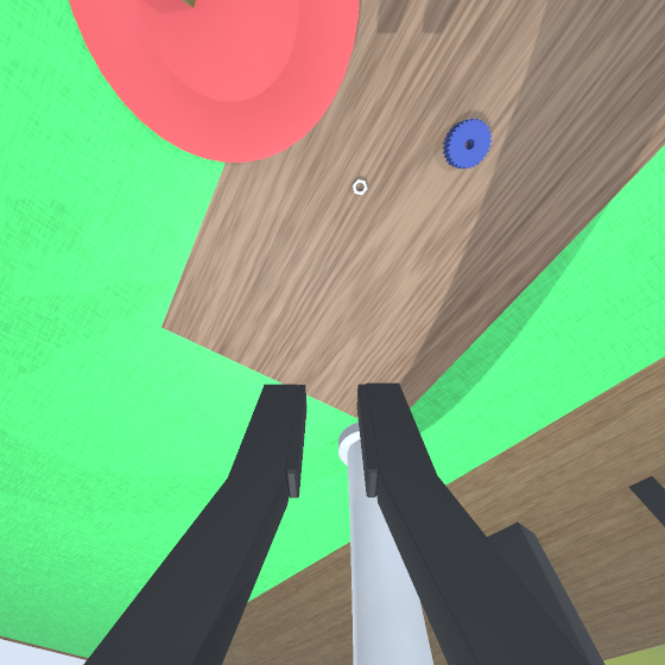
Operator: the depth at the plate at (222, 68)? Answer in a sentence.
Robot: I'd estimate 26.4 centimetres.
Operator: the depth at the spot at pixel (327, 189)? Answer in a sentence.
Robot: I'd estimate 31.2 centimetres.
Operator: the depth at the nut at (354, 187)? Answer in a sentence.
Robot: I'd estimate 30.5 centimetres.
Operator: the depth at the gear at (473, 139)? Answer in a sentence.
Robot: I'd estimate 27.8 centimetres.
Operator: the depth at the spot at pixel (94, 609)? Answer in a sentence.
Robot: I'd estimate 77.1 centimetres.
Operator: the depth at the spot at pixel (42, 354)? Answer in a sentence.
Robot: I'd estimate 40.8 centimetres.
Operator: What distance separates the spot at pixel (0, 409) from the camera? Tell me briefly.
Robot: Roughly 45.4 centimetres.
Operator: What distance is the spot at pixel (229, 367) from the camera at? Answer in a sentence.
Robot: That's 41.8 centimetres.
